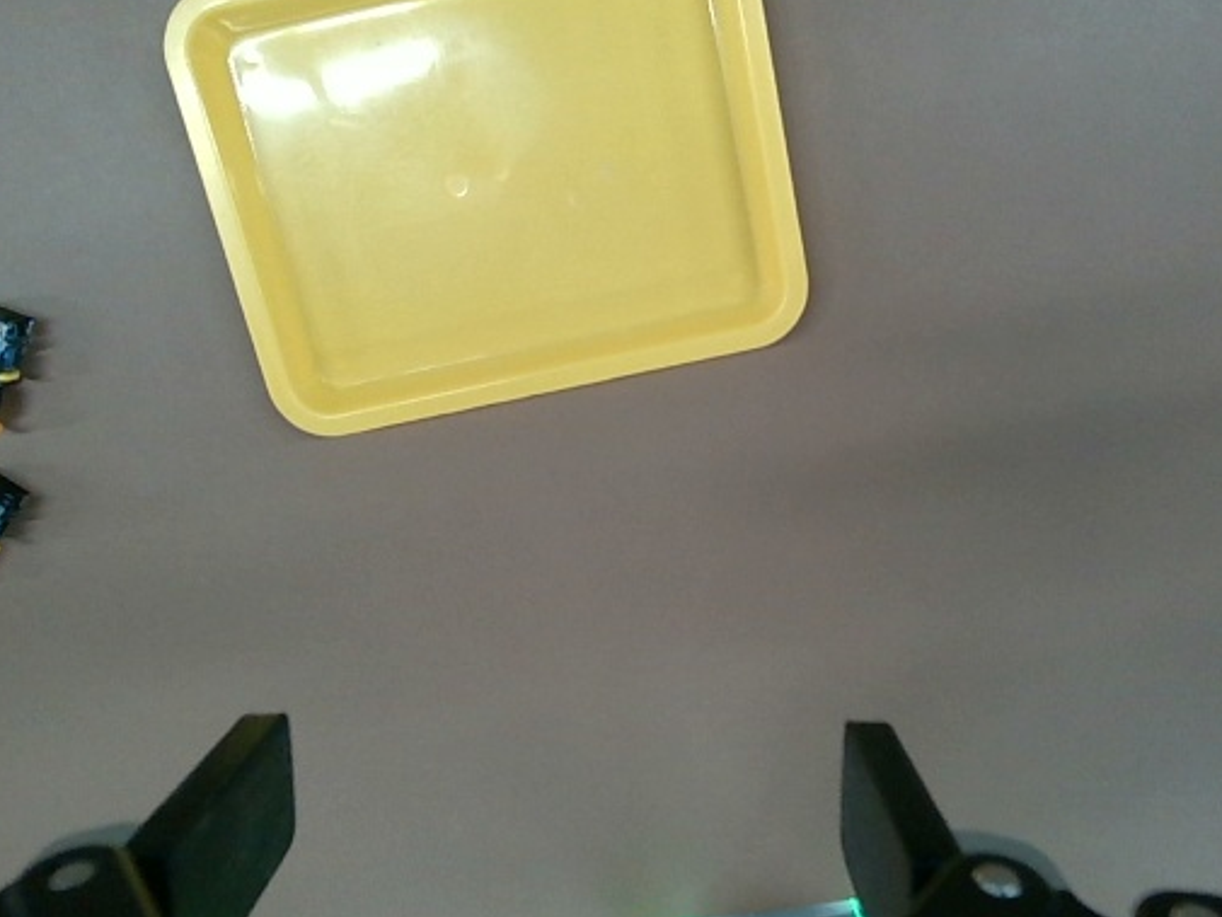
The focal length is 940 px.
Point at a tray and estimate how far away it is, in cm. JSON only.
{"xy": [490, 146], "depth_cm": 56.3}
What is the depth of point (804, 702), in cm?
66.1
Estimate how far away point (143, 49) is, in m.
0.546
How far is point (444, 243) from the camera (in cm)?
57.6
